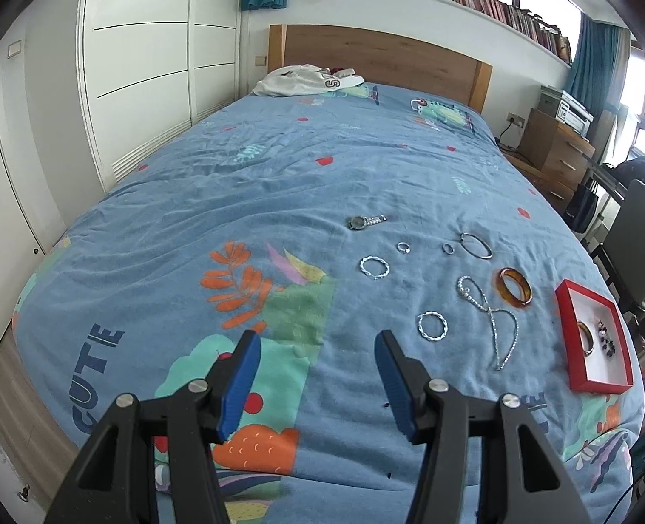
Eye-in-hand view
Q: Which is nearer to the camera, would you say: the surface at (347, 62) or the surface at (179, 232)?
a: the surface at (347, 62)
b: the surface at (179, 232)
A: b
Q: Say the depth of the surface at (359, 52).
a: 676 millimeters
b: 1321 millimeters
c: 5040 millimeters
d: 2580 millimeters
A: b
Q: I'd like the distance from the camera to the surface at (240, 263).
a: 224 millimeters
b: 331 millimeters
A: b
